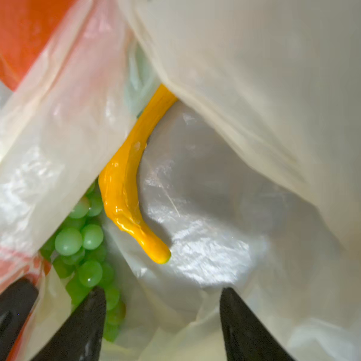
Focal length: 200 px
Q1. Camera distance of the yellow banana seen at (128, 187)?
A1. It's about 6.2 inches away.

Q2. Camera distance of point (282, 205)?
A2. It's about 6.1 inches away.

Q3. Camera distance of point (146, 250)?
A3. It's about 6.3 inches away.

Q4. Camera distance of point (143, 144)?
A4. It's about 6.5 inches away.

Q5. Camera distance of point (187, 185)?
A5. It's about 6.7 inches away.

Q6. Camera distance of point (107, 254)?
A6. It's about 7.0 inches away.

